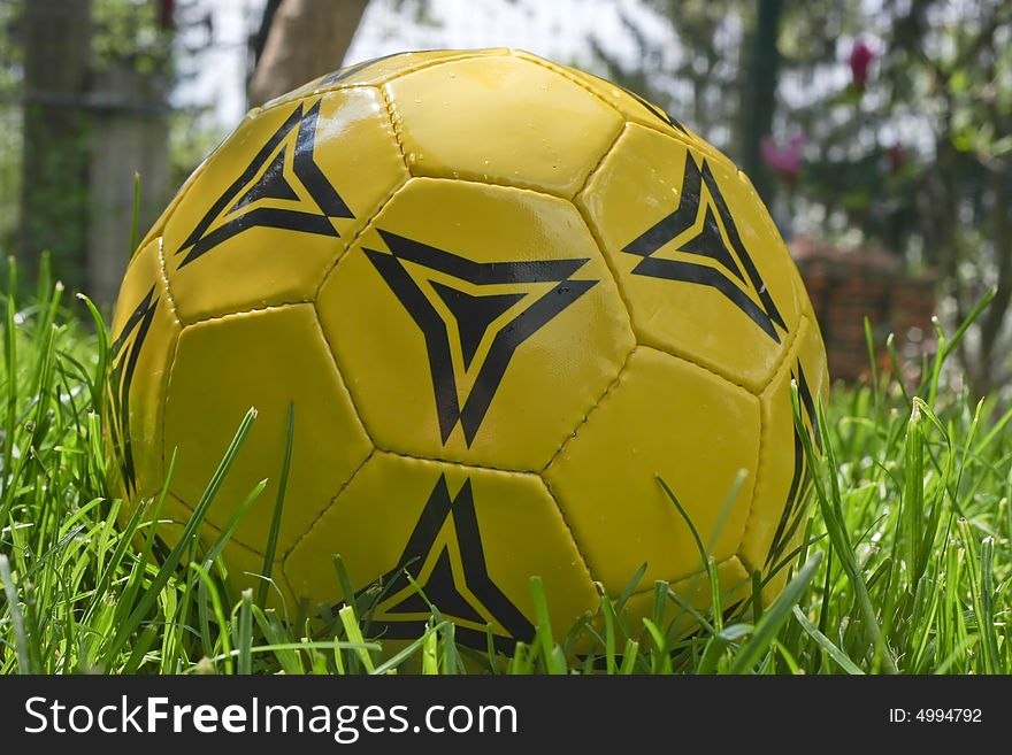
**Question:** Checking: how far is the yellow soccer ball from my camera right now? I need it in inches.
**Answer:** 17.6

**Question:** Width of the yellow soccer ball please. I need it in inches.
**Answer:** 8.5

